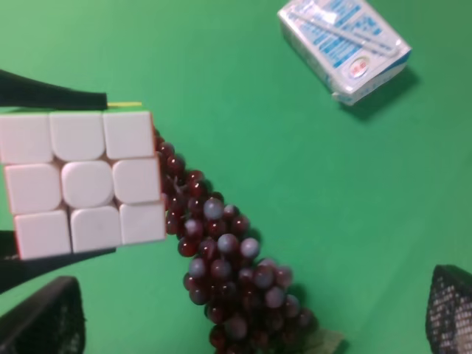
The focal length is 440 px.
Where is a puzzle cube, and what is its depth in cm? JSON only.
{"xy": [82, 181], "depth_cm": 17.4}
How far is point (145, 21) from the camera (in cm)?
49.4
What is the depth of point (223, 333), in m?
0.37
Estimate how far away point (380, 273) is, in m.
0.40
